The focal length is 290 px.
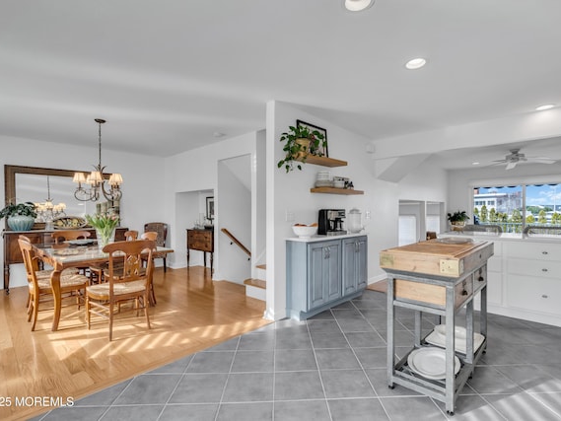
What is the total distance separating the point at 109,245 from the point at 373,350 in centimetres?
254

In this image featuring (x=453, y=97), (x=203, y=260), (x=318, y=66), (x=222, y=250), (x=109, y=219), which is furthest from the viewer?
(x=203, y=260)

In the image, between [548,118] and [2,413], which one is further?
[548,118]

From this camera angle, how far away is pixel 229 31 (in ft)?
6.55

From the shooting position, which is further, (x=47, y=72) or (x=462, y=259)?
(x=47, y=72)

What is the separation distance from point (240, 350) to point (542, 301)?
3186 millimetres

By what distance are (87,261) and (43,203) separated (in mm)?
2936

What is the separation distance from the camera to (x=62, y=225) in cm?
521

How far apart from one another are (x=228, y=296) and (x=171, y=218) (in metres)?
2.92

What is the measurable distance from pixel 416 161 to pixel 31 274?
5.50m

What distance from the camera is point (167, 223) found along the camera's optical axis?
6527mm

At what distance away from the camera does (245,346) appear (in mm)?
2671

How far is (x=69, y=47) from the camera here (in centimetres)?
223

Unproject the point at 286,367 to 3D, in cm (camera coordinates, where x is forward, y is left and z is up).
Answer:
(230, -5, -123)

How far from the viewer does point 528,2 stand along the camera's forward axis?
5.42 ft

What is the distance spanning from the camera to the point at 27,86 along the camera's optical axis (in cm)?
292

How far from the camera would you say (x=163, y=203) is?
259 inches

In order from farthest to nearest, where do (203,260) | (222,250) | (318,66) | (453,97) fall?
1. (203,260)
2. (222,250)
3. (453,97)
4. (318,66)

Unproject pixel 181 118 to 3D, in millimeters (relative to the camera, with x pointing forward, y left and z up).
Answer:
(3968, 1305, 1219)

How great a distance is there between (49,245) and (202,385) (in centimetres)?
331

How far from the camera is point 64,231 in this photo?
463 centimetres

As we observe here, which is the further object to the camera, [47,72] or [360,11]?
[47,72]

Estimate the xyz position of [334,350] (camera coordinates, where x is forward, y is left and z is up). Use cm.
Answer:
(256, -48, -123)
